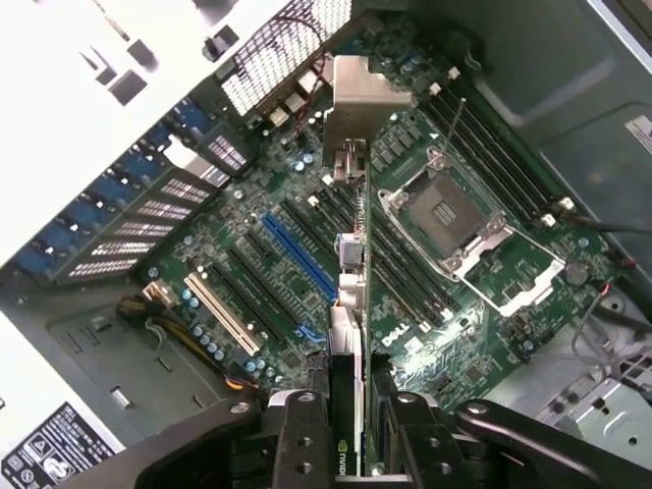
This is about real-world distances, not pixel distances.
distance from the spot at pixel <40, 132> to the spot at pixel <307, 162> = 25 cm.
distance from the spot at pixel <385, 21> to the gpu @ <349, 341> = 29 cm.
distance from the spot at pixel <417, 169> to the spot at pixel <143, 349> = 26 cm.
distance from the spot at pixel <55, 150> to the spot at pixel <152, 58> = 12 cm.
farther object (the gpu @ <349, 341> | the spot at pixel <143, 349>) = The spot at pixel <143, 349>.
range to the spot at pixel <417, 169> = 34 cm.
